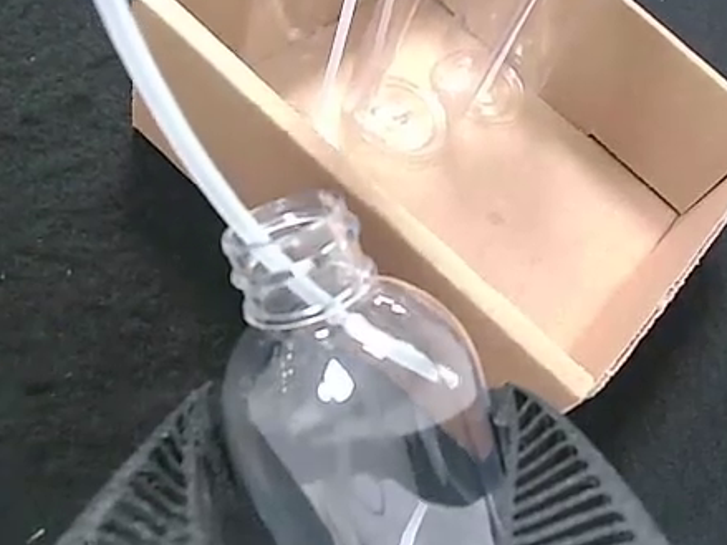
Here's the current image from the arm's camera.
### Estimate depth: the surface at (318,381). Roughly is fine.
approximately 122 mm

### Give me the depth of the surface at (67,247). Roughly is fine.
approximately 210 mm

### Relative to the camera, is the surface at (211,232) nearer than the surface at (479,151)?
yep

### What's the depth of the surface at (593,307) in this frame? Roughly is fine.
approximately 253 mm

